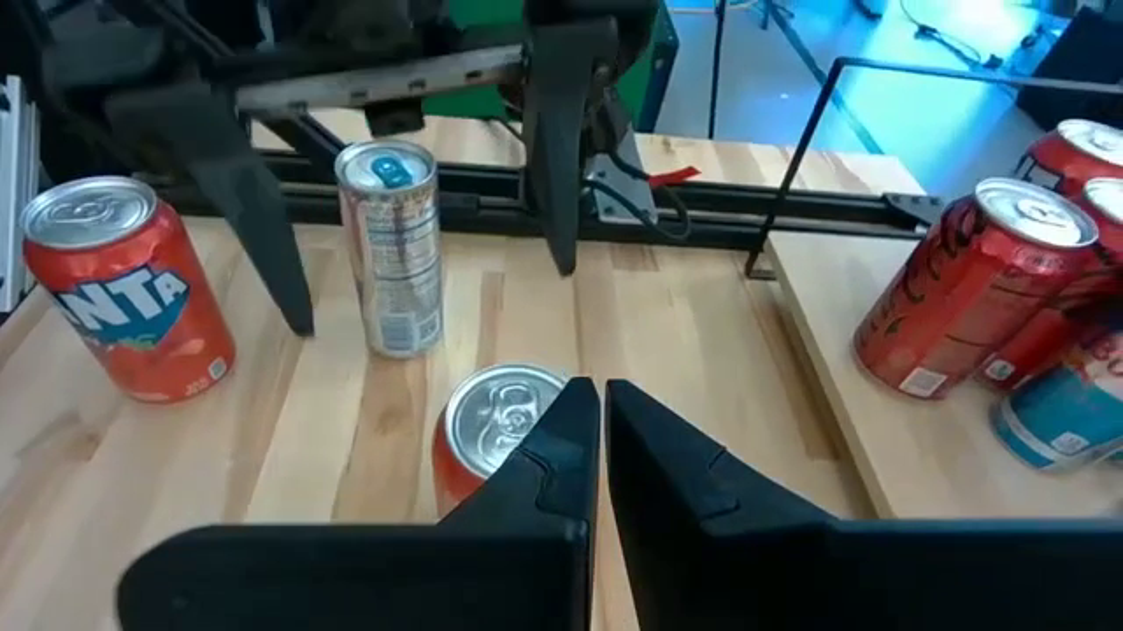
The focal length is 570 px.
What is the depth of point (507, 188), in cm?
49.5
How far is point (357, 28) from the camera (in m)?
0.180
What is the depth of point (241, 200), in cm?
16.8
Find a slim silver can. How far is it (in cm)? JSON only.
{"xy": [390, 246], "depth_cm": 30.9}
